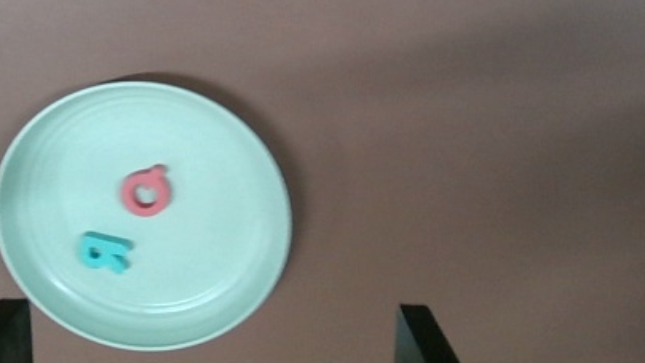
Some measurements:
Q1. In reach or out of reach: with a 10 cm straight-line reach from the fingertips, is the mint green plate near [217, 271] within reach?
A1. no

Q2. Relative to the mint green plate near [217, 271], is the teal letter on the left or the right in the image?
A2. left

